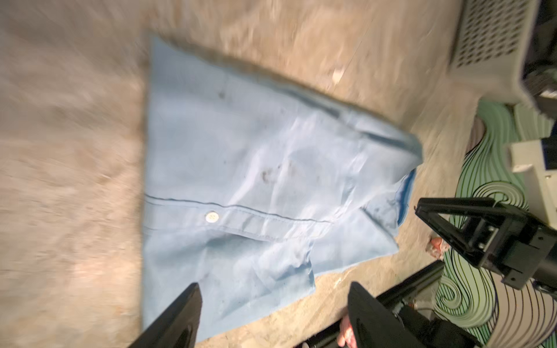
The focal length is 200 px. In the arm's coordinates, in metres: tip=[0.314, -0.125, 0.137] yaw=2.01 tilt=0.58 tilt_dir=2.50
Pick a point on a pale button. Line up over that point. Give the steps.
Pale button: pixel (211, 216)
Spot straight below the gripper: (215, 214)
Error right in the picture: about -0.002 m
Error up in the picture: about -0.002 m
Picture right, in the arm's axes = (cos(yaw), sin(yaw)) = (cos(2.01), sin(2.01)) = (-0.425, 0.905)
Picture up, in the arm's axes = (-sin(yaw), cos(yaw)) = (-0.905, -0.425)
Move = error right * picture right + error up * picture up = -0.002 * (-0.425, 0.905) + (-0.002) * (-0.905, -0.425) = (0.003, -0.001) m
New position = tip + move = (0.314, -0.125) + (0.003, -0.001) = (0.317, -0.126) m
Distance to move = sqrt(0.003^2 + (-0.001)^2) = 0.003 m
Lined up before moving (within 0.02 m)? 0.003 < 0.02, so yes
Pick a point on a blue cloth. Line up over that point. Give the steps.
Blue cloth: pixel (262, 154)
Spot straight below the gripper: (215, 214)
Error right in the picture: about 0.044 m
Error up in the picture: about 0.052 m
Picture right, in the arm's axes = (cos(yaw), sin(yaw)) = (cos(2.01), sin(2.01)) = (-0.425, 0.905)
Picture up, in the arm's axes = (-sin(yaw), cos(yaw)) = (-0.905, -0.425)
Move = error right * picture right + error up * picture up = 0.044 * (-0.425, 0.905) + 0.052 * (-0.905, -0.425) = (-0.066, 0.018) m
New position = tip + move = (0.314, -0.125) + (-0.066, 0.018) = (0.248, -0.107) m
Distance to move = sqrt((-0.066)^2 + 0.018^2) = 0.068 m
Lined up before moving (within 0.02 m)? 0.068 >= 0.02, so no
